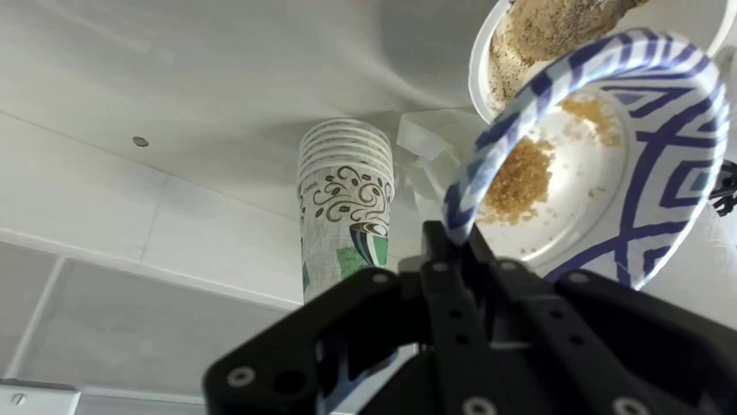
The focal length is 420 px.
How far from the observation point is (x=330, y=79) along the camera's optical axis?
1.134 ft

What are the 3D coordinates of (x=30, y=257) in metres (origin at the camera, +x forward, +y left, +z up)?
(0.341, 0.275, -0.040)

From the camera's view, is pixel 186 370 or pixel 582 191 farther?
pixel 186 370

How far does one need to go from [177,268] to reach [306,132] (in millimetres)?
177

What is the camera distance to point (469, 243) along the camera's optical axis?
14.8cm

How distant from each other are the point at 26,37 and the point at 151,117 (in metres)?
0.099

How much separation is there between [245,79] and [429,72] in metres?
0.150

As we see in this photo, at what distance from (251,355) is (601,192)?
0.176 metres

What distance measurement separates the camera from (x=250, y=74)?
341 mm

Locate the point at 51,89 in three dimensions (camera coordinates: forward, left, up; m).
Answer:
(0.351, 0.266, 0.099)

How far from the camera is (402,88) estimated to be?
0.354 metres

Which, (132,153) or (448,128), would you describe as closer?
(448,128)

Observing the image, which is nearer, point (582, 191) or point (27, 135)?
point (582, 191)

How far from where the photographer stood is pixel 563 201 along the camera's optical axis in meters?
0.200

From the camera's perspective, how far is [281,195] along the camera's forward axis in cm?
47.5

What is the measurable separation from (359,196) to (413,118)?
0.297ft

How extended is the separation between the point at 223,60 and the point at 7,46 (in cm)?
15.9

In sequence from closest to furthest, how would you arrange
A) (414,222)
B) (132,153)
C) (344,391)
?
(344,391)
(132,153)
(414,222)

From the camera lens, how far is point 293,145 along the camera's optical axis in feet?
1.346

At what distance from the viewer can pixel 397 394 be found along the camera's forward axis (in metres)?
0.083

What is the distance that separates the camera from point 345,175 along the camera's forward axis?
34.7cm

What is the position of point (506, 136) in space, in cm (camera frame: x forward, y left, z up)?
(12.5, -4.0, 2.1)

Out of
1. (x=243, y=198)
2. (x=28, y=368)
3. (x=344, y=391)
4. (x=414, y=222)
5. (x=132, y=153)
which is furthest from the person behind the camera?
(x=414, y=222)
